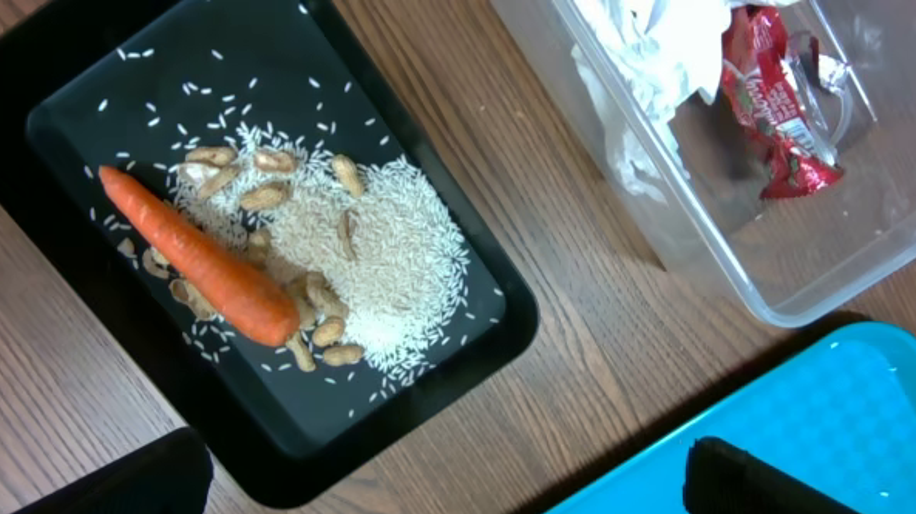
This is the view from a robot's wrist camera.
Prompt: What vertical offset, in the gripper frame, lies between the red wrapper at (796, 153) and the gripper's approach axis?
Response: Up by 21 mm

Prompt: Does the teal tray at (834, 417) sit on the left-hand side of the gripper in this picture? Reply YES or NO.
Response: NO

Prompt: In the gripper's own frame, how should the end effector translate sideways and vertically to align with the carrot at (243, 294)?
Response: Left by 108 mm, then down by 50 mm

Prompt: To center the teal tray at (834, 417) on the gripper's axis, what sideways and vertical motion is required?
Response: Right by 255 mm, then down by 154 mm

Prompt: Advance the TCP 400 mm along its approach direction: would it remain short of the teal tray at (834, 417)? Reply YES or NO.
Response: NO

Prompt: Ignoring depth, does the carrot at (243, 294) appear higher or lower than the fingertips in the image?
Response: Higher

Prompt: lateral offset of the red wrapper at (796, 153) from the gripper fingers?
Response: Right by 169 mm

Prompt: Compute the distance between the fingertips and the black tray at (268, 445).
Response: Approximately 245 mm

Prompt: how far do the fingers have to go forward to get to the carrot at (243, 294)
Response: Approximately 161 mm

